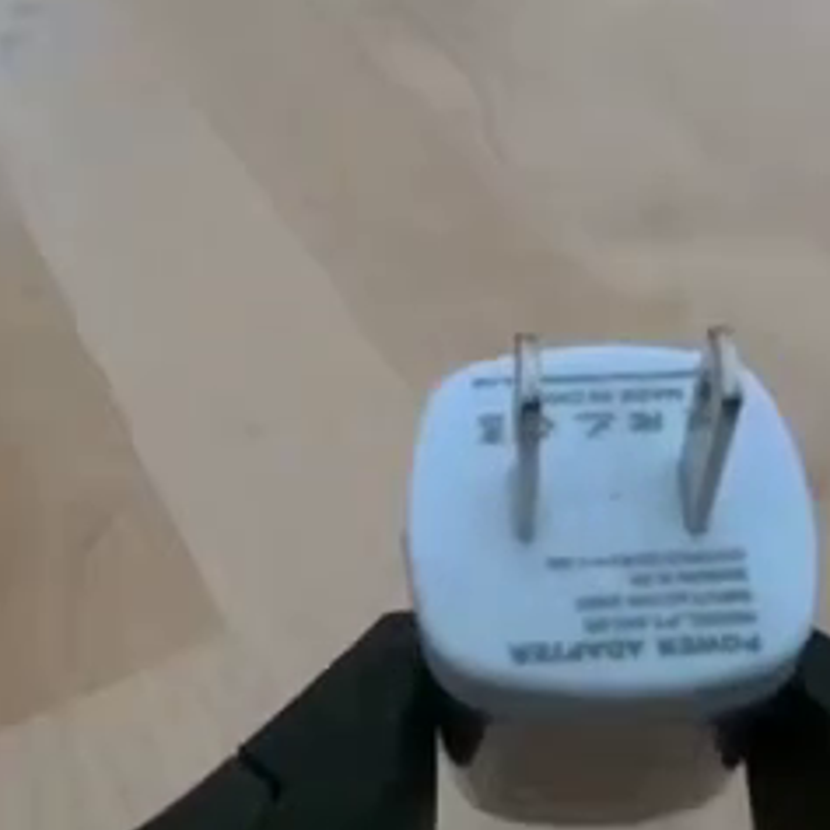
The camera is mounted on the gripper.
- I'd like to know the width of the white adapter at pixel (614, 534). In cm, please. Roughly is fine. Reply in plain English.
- I'd estimate 3 centimeters.
